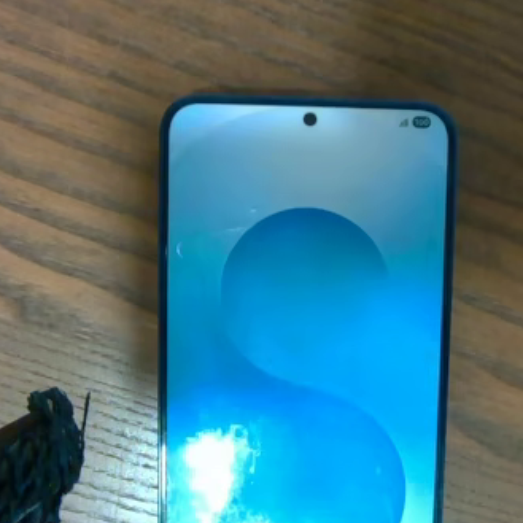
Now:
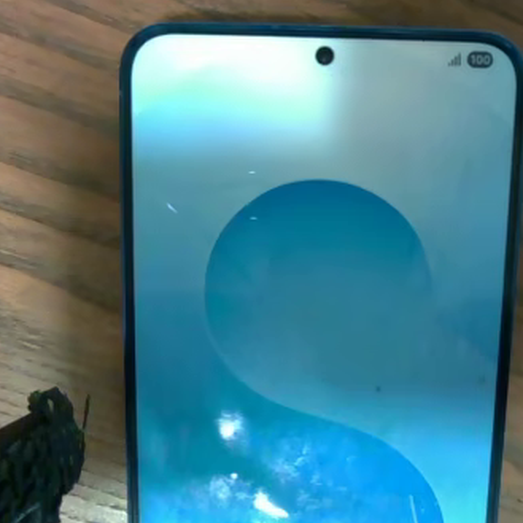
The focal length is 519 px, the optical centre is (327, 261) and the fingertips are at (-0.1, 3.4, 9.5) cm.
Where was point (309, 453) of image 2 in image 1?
[299, 415]
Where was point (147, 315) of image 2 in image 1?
[177, 310]
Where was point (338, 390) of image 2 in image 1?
[320, 366]
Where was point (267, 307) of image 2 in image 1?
[267, 302]
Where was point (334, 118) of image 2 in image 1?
[317, 163]
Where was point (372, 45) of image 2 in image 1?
[344, 111]
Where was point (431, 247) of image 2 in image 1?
[388, 256]
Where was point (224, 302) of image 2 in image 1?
[235, 299]
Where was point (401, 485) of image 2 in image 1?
[367, 442]
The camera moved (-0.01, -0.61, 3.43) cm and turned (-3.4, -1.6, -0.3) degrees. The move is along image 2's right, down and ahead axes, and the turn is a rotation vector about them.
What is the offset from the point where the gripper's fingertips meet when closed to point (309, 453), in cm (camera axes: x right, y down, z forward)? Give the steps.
In image 1: (299, 415)
Lens distortion: small
Corrected for the turn = (299, 415) rotated by (3.4, 1.6, 0.3) degrees = (313, 382)
Parallax in y = 382 - 453 = -71 px
Pixels from centre = 382 - 261 = 121 px
Depth = (focal length * move down - pixels from centre * move ahead) / parallax = (519 * (-0.61) - 121 * 3.43) / (-71) = (-316.59 - 415.03) / (-71) = -731.62 / (-71) = 10.3 cm
Right of the camera = (x - centre x) * depth / focal length = (309 - 327) * 10.3 / 519 = -0.4 cm
Down from the camera = (y - centre y) * depth / focal length = (453 - 261) * 10.3 / 519 = 3.8 cm
From the fingertips = (right, down, depth) - fingertips = (-0.4, 3.8, 10.3) - (-0.1, 3.4, 9.5) = (-0.3, 0.4, 0.8) cm
Would closing now pinch that exact spot? yes
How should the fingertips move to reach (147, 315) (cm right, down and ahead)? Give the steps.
In image 1: (177, 310)
Lens distortion: small
Corrected for the turn = (177, 310) rotated by (3.4, 1.6, 0.3) degrees = (193, 278)
Parallax in x = 193 - 147 = 46 px
Pixels from centre = 193 - 327 = -134 px
Depth = (focal length * move right - pixels from centre * move ahead) / parallax = (519 * (-0.01) - (-134) * 3.43) / 46 = (-5.19 - (-459.62)) / 46 = 454.43 / 46 = 9.9 cm
Right of the camera = (x - centre x) * depth / focal length = (147 - 327) * 9.9 / 519 = -3.4 cm
Down from the camera = (y - centre y) * depth / focal length = (315 - 261) * 9.9 / 519 = 1.0 cm
From the fingertips = (right, down, depth) - fingertips = (-3.4, 1.0, 9.9) - (-0.1, 3.4, 9.5) = (-3.3, -2.4, 0.4) cm
Would closing now pinch that exact spot? no
